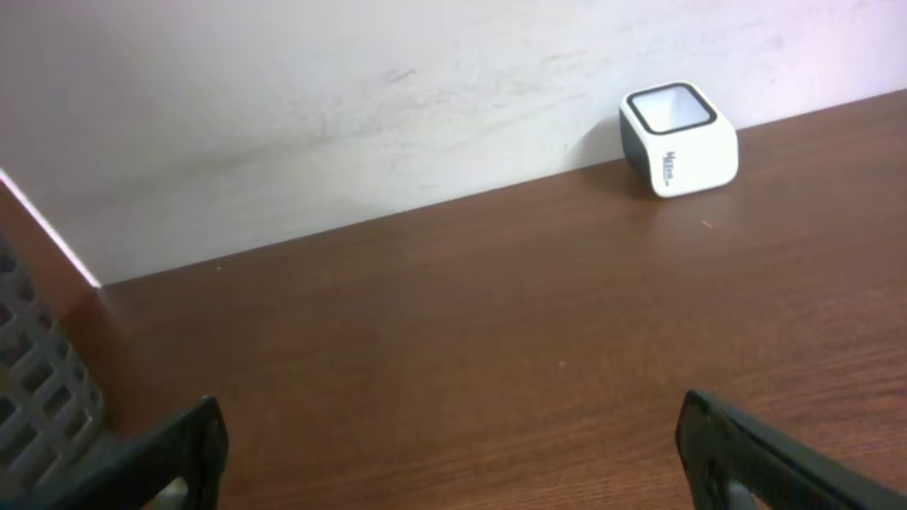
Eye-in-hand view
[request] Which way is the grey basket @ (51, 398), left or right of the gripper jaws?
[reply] left
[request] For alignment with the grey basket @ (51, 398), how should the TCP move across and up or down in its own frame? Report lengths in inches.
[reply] left 10.8 inches, down 6.0 inches
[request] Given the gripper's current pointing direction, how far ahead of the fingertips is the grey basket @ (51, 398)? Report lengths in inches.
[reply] 6.5 inches
